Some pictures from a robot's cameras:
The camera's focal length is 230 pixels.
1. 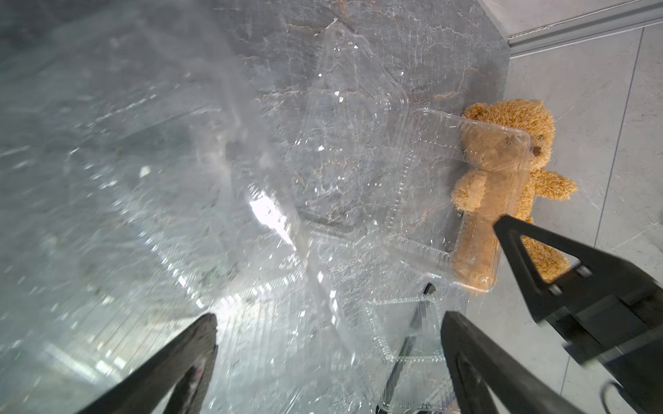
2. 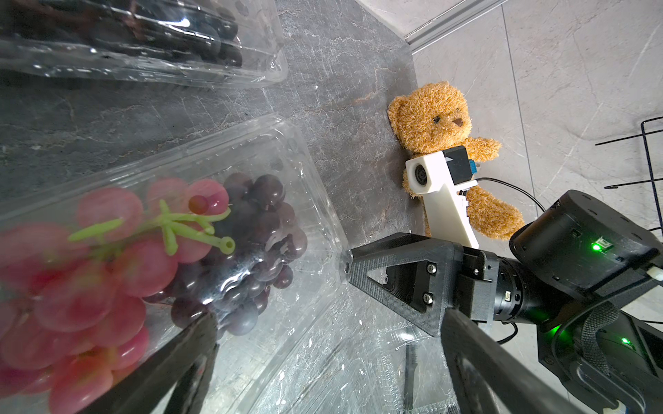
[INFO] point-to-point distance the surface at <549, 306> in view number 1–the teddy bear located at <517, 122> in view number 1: 29.4 centimeters.
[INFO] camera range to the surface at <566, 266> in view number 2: 16.9 centimeters.
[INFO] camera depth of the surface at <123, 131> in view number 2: 14.4 centimeters.
